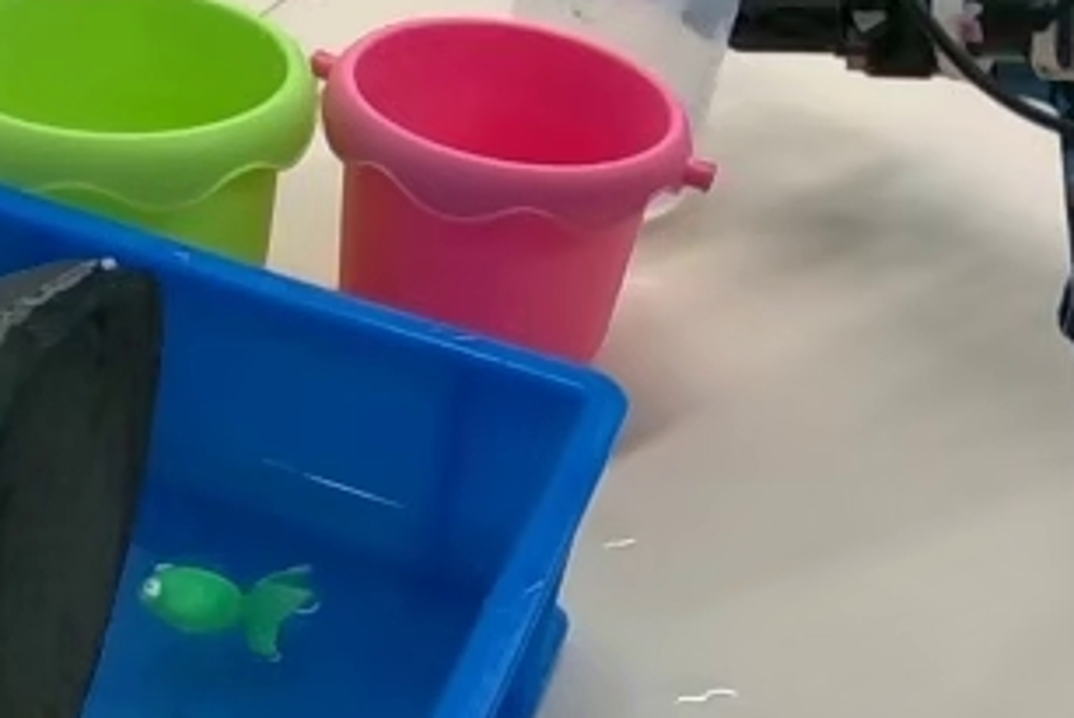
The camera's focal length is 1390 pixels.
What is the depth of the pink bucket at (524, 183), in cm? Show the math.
True size ~ 9.0 cm
Edge pixels: (326, 125), (641, 217)
Size in pixels = sqrt((641 - 326)**2 + (217 - 125)**2) = 328 px
Depth = focal length * true size / size in pixels = 1390 * 9.0 / 328 = 38.1 cm
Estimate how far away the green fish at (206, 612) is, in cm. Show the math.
True size ~ 3.2 cm
Edge pixels: (151, 611), (295, 614)
Size in pixels = sqrt((295 - 151)**2 + (614 - 611)**2) = 144 px
Depth = focal length * true size / size in pixels = 1390 * 3.2 / 144 = 30.9 cm
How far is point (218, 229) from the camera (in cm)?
37.9
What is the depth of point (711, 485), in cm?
42.2
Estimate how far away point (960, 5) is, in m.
0.514
